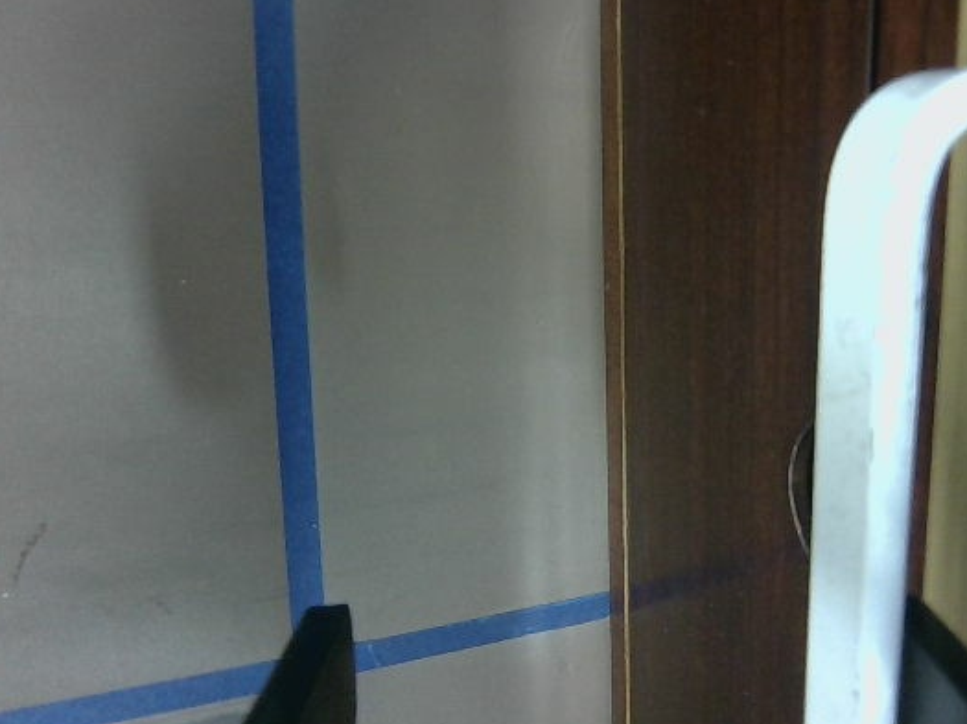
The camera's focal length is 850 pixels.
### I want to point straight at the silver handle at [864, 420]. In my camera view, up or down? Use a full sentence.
Pointing the TCP at the silver handle at [864, 420] means moving it in the image up.

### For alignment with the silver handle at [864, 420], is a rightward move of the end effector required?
yes

